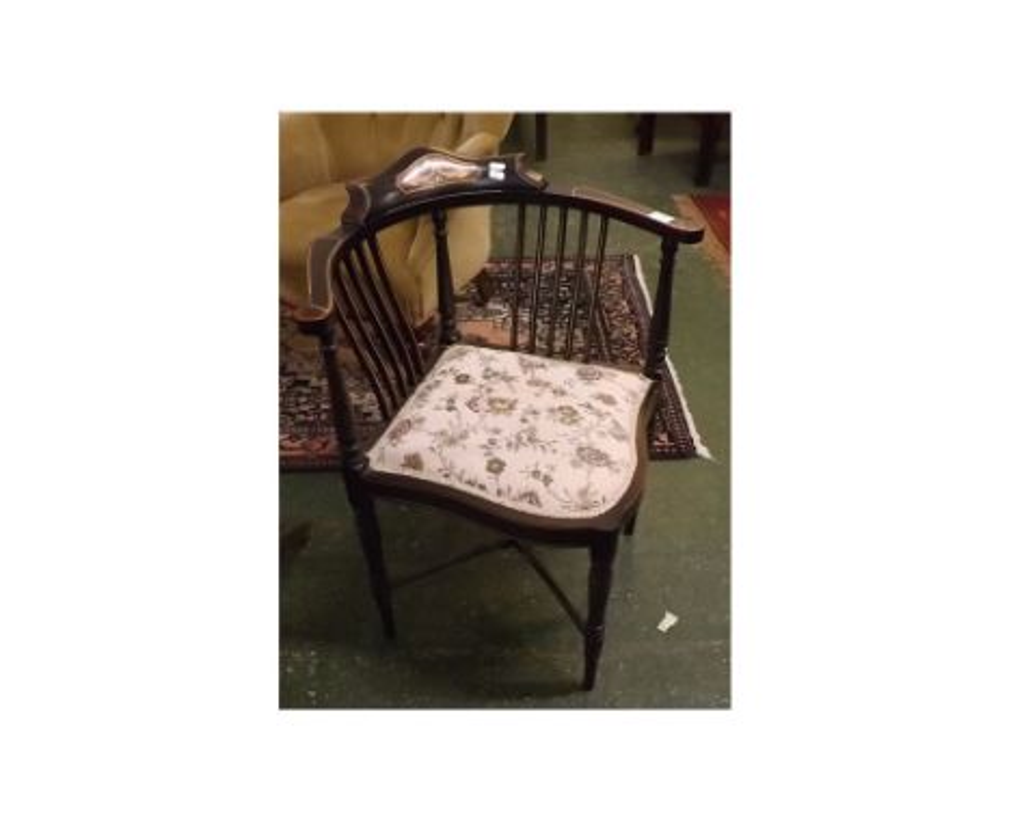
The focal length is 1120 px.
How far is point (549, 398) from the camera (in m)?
1.719
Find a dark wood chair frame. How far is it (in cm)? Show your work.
Position in the image: (407, 357)
Opposite edges: (433, 150), (584, 685)
Size in the image = √((584 − 433)² + (685 − 150)²) = 556 px
Actual size ≈ 85.7 cm
Depth = focal length × actual size ÷ size in the image = 1120 × 85.7 ÷ 556 = 172.6 cm
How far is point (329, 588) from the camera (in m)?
2.037
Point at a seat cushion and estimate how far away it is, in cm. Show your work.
Position in the image: (519, 430)
Opposite edges: (389, 424), (634, 437)
Size in the image = √((634 − 389)² + (437 − 424)²) = 245 px
Actual size ≈ 36.4 cm
Depth = focal length × actual size ÷ size in the image = 1120 × 36.4 ÷ 245 = 166.4 cm
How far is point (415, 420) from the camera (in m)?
1.697
